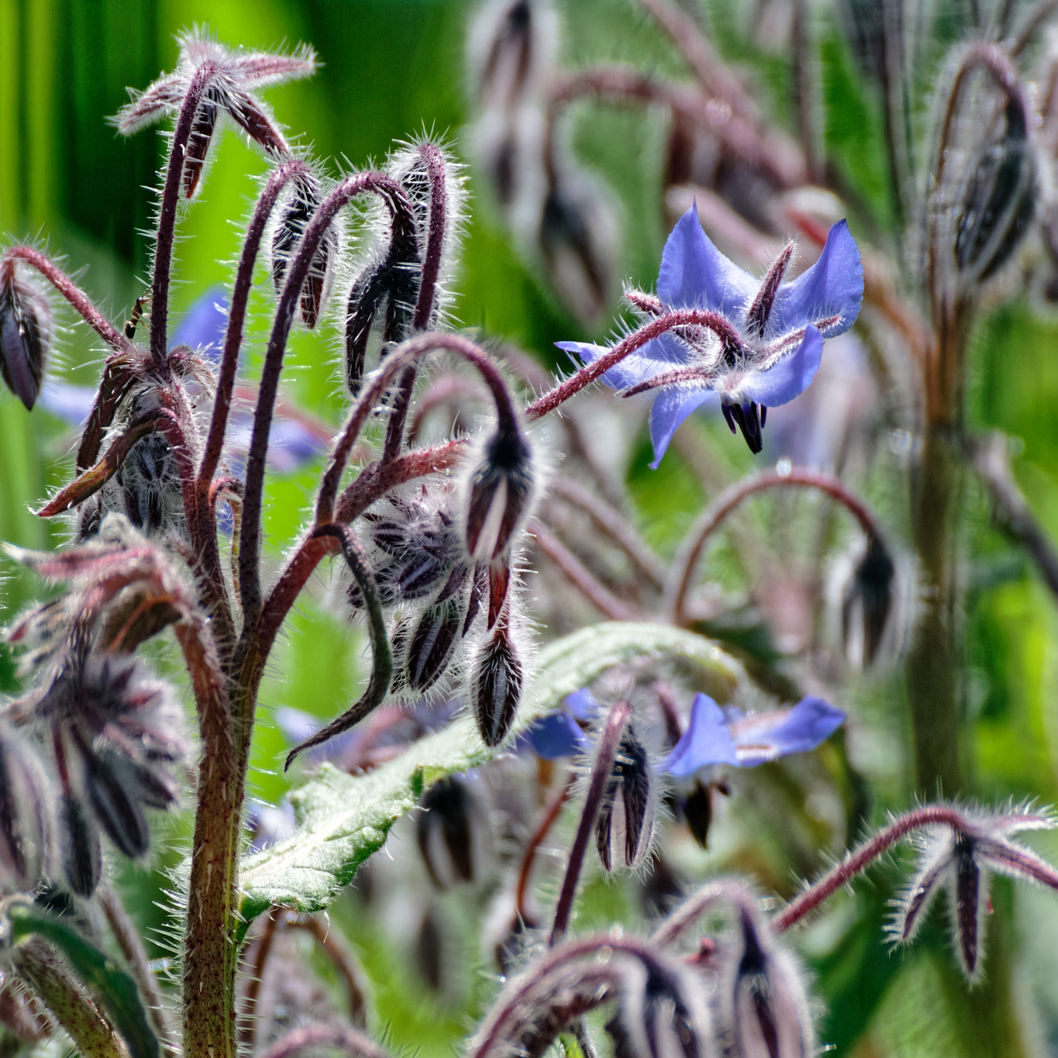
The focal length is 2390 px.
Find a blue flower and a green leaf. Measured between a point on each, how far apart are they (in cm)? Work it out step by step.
Blue flower: pixel (759, 327), depth ≈ 20.3 cm
Green leaf: pixel (445, 751), depth ≈ 21.7 cm
Gap in the image plane ≈ 4.6 cm
Depth gap = 21.7 − 20.3 = 1.4 cm
Straight-line distance = √(gap in the image plane² + depth gap²) = √(4.6² + 1.4²) = 4.8 cm
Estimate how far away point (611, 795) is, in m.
0.22
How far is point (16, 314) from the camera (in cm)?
20.7
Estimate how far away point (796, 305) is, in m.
0.20
